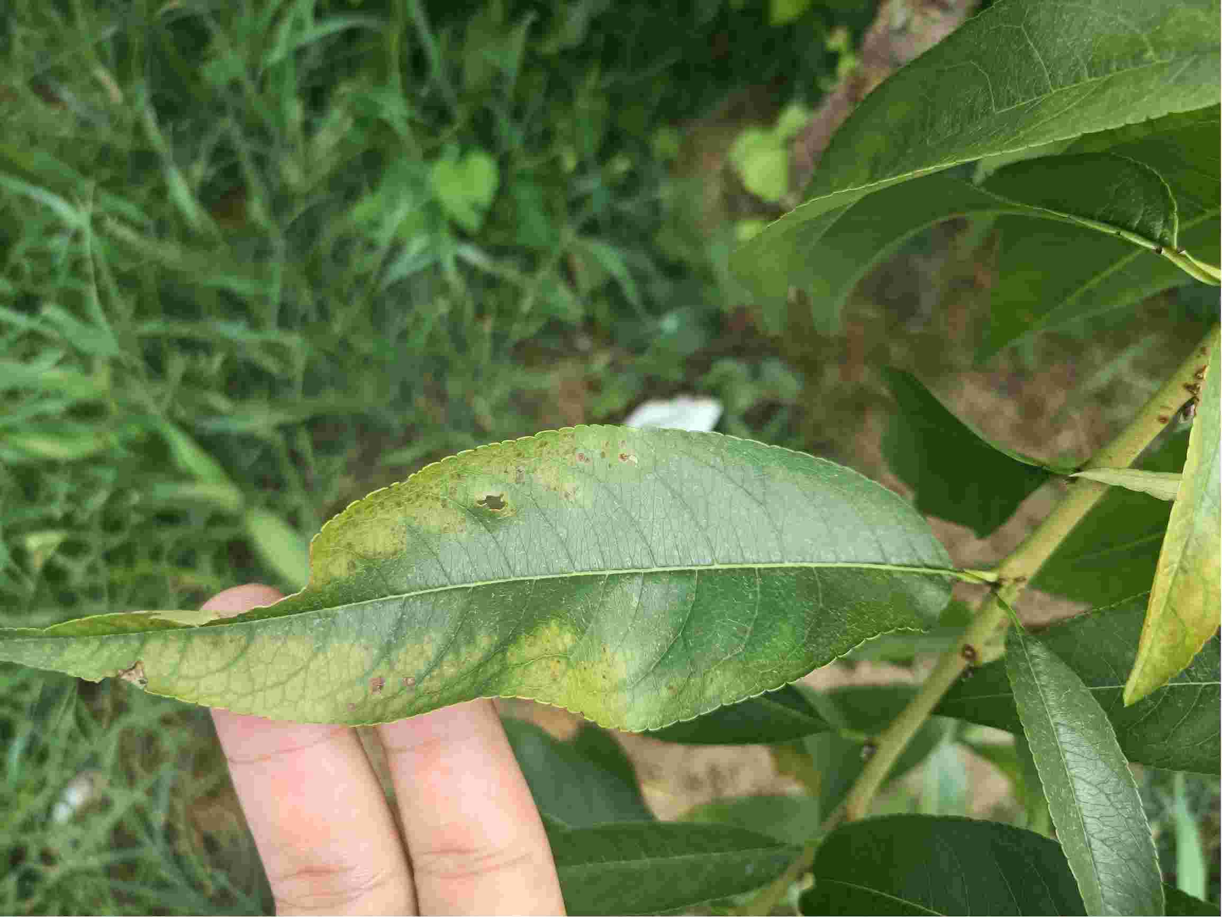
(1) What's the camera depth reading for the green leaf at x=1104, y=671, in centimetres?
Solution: 19 centimeters
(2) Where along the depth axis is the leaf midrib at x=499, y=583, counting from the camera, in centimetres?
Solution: 18 centimeters
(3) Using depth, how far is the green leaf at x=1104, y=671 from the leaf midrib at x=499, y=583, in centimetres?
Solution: 9 centimeters
